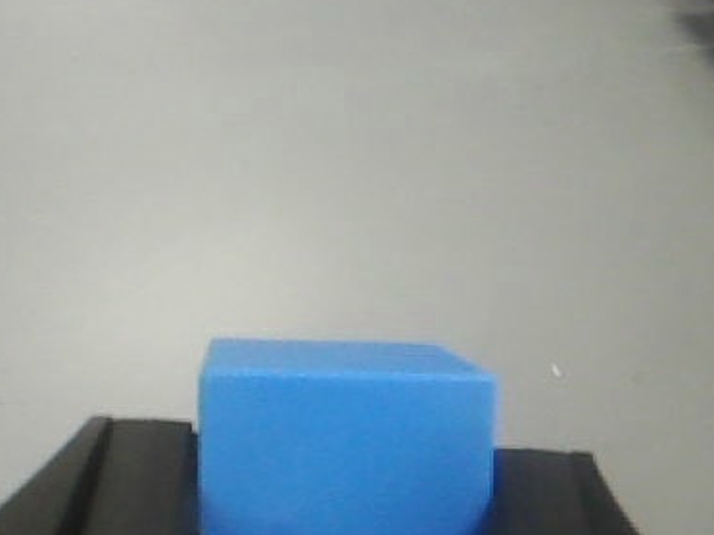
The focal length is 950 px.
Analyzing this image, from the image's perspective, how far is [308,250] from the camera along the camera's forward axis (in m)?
1.398

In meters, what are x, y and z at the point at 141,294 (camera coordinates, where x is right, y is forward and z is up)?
(-0.288, 1.251, -0.036)

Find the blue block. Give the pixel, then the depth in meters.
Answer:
[344,497], 0.103 meters

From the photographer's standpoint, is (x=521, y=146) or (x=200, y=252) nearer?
(x=200, y=252)

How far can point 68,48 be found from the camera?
5.246 ft

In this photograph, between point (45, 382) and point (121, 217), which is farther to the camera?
point (121, 217)

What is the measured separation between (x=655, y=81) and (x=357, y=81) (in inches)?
21.74

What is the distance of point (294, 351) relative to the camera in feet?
0.390

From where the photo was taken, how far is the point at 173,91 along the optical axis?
5.079 ft

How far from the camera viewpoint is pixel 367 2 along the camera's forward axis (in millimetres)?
1871

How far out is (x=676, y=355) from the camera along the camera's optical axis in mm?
1337

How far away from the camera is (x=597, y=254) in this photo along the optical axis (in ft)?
4.700

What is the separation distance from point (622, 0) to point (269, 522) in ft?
6.692

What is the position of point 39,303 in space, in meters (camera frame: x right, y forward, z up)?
(-0.400, 1.179, -0.046)

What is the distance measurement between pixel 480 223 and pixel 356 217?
0.194 metres

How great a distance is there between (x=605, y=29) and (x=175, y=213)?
0.999m

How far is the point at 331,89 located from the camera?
163.1cm

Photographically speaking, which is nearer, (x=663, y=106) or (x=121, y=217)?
(x=121, y=217)
